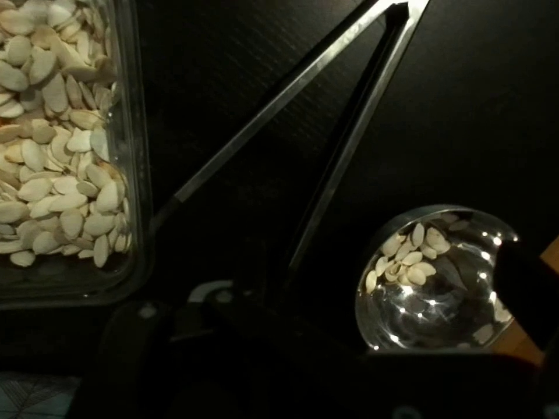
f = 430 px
Operator: Which has the larger depth value, the seed container located at 134,146 or point 522,125?
(A) the seed container located at 134,146 (B) point 522,125
Robot: (B)
Operator: Point 476,79: less than 57 centimeters from camera?
(A) Yes (B) No
Robot: (A)
Operator: Is point 96,218 further back in the scene than point 406,251?
(A) No (B) Yes
Robot: (A)
